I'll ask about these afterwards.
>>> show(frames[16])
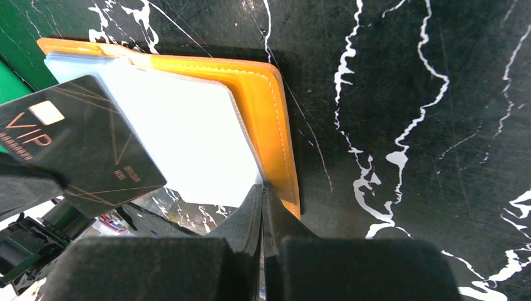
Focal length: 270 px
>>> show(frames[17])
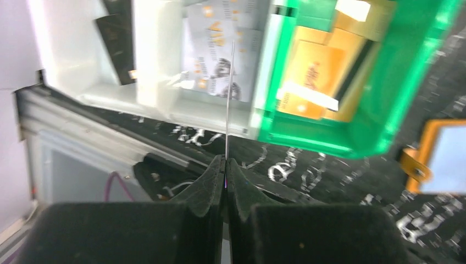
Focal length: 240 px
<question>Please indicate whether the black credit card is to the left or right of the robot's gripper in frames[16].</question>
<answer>left</answer>
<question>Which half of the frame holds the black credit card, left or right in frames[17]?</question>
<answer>left</answer>
